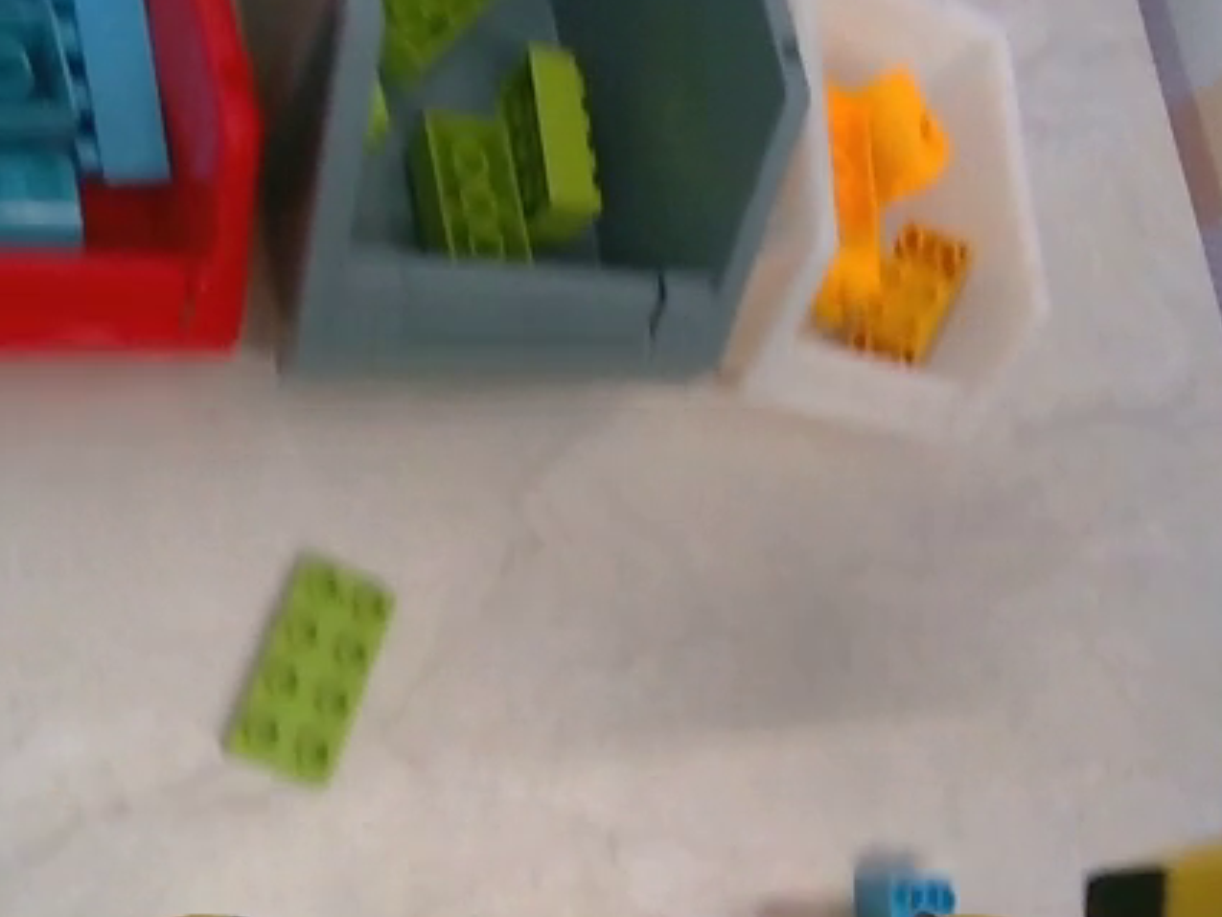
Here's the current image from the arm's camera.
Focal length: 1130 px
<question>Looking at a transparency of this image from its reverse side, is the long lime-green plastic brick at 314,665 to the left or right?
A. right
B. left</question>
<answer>A</answer>
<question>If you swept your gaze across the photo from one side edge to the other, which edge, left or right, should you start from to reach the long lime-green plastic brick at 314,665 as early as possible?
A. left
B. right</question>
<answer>A</answer>
